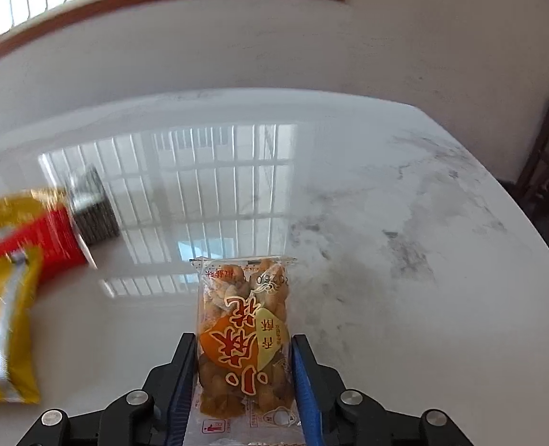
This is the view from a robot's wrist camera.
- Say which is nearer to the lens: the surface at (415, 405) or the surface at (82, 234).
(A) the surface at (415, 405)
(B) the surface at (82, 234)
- (A) the surface at (415, 405)
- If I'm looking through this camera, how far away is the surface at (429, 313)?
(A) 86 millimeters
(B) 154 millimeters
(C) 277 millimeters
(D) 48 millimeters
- (B) 154 millimeters
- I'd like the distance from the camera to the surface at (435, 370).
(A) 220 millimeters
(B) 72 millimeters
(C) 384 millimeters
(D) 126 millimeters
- (D) 126 millimeters
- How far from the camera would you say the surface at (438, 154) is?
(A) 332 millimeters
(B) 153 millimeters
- (A) 332 millimeters
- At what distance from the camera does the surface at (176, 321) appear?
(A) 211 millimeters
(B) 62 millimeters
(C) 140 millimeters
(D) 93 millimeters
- (C) 140 millimeters
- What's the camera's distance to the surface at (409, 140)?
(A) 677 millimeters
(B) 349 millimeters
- (B) 349 millimeters
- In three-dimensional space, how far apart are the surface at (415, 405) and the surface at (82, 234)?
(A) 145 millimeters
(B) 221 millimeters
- (B) 221 millimeters
